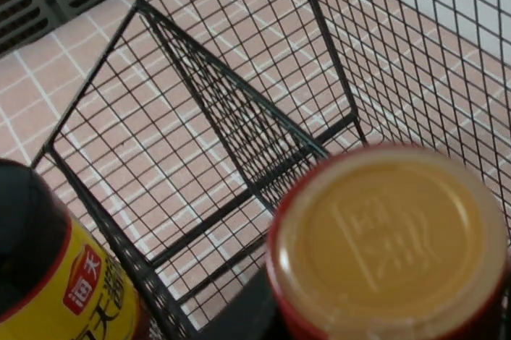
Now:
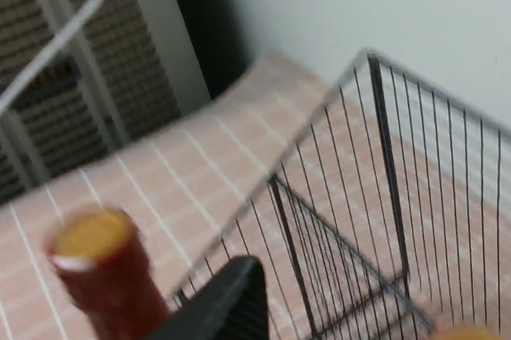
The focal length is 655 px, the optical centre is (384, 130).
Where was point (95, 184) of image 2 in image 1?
[31, 65]
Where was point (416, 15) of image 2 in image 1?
out of view
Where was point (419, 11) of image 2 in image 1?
out of view
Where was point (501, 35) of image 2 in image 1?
out of view
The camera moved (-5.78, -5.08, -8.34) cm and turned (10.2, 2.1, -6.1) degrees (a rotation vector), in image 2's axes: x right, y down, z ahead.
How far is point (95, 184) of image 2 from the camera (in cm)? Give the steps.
Same point in image 1: (31, 65)
Lens distortion: small
With the camera's turn undone = (31, 65) rotated by (-10.2, -2.1, 6.1) degrees = (5, 143)
Disparity in x = 5 - 95 = -90 px
Pixels from centre = 5 - 384 = -379 px
Depth = (focal length · move right - pixels from centre · move ahead) / disparity = (655 · (-5.78) - (-379) · (-8.34)) / (-90) = (-3785.9 - 3160.86) / (-90) = -6946.76 / (-90) = 77.2 cm
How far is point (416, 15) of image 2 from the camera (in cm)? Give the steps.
Same point in image 1: out of view, so can't triangulate
Estimated depth ≈ 61.6 cm
